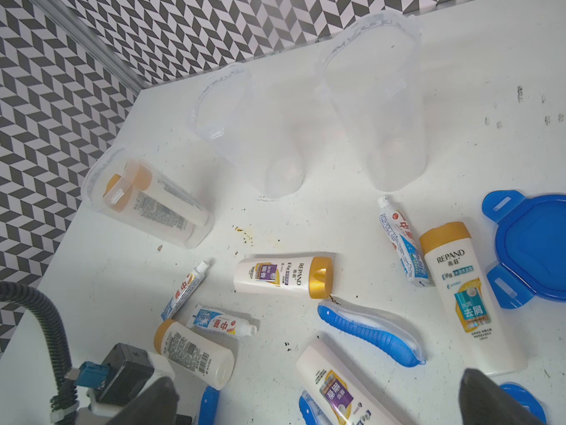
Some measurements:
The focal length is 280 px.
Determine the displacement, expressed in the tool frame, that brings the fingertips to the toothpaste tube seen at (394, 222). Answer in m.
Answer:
right: 0.095; down: 0.034; forward: 0.198
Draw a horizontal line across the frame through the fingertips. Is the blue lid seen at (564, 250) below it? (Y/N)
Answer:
N.
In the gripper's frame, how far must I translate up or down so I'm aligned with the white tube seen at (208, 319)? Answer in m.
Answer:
down: 0.152
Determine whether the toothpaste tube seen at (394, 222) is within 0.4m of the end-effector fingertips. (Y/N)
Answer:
Y.
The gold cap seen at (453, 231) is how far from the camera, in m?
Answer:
0.249
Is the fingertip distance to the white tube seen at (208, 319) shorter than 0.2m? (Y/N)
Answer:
N.
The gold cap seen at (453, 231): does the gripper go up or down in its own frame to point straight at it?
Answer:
down
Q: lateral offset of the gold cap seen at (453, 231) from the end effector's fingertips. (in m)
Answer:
right: 0.134
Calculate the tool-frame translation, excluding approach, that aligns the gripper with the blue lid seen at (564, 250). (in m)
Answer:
right: 0.211; down: 0.027
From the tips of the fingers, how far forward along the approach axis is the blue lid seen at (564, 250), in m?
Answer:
0.134
